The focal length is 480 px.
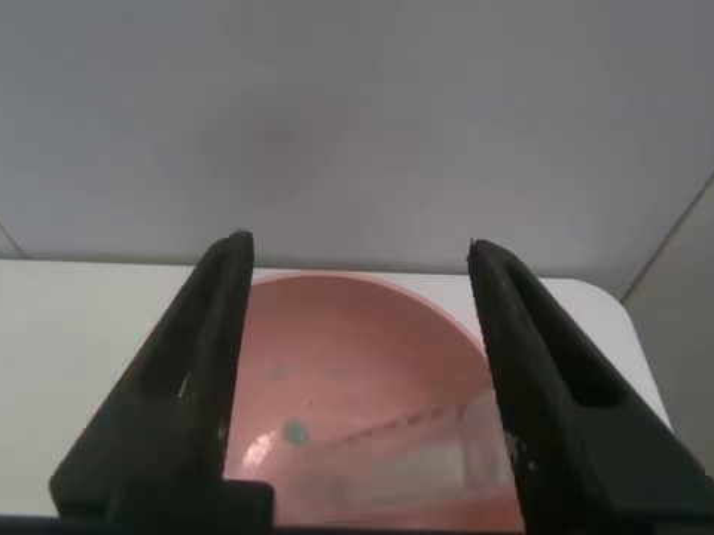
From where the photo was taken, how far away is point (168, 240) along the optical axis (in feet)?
0.965

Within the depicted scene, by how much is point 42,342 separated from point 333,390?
17.8cm

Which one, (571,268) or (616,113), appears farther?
(571,268)

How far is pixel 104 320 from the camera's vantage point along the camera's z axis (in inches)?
11.00

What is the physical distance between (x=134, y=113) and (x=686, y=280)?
32.2 cm

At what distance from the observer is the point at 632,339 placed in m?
0.279

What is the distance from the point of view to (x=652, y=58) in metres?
0.202

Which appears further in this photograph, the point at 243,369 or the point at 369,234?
the point at 369,234

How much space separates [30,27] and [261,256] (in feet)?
0.536

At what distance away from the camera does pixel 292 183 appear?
10.11 inches

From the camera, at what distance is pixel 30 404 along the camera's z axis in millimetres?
244

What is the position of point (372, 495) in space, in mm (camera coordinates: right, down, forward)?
(6, 98, 206)

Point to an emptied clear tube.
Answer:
(421, 454)

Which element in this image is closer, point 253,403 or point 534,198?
point 253,403

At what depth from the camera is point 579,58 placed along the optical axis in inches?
7.96

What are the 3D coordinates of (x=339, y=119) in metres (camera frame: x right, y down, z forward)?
(-0.008, -0.069, 0.227)

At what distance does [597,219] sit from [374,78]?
14.6cm

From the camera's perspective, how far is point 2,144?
242 millimetres
